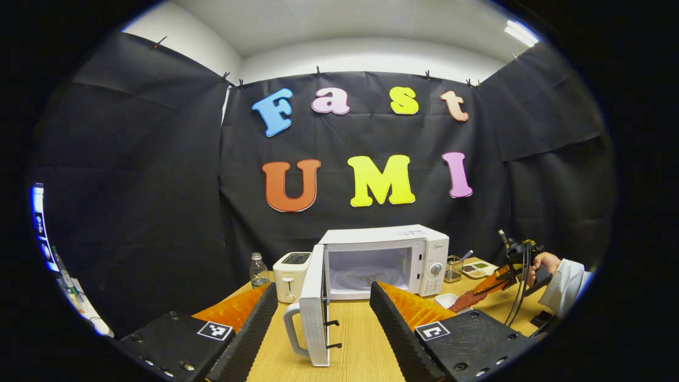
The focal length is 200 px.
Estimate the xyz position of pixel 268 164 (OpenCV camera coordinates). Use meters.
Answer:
(-0.367, -0.161, 0.962)

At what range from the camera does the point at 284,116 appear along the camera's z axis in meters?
1.012

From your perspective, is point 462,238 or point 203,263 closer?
point 203,263

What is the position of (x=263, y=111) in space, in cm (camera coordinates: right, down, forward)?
(-44.2, -54.3, 100.5)

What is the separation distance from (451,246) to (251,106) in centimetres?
148.5

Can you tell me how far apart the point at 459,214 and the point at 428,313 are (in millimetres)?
1027

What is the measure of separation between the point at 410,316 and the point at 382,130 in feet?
3.425

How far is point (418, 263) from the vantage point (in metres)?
0.488

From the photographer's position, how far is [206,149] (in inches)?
31.98

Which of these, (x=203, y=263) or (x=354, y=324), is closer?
(x=354, y=324)

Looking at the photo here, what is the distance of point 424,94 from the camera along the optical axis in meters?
0.999

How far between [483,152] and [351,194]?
0.872 metres

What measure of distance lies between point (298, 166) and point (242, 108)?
59.3 cm

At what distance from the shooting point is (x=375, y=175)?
3.162ft

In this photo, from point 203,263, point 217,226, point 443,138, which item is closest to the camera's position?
point 203,263

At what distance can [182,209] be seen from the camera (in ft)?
2.156

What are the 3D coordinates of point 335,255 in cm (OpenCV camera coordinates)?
(-1.1, 21.9, 55.0)

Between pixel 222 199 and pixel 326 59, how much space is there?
1255 mm

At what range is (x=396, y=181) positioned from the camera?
95.6 centimetres

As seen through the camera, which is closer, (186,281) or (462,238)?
(186,281)

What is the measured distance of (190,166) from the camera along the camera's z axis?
28.38 inches

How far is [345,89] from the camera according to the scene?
1.031 m

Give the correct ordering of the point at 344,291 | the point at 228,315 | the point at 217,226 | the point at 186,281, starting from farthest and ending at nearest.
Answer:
1. the point at 217,226
2. the point at 186,281
3. the point at 344,291
4. the point at 228,315
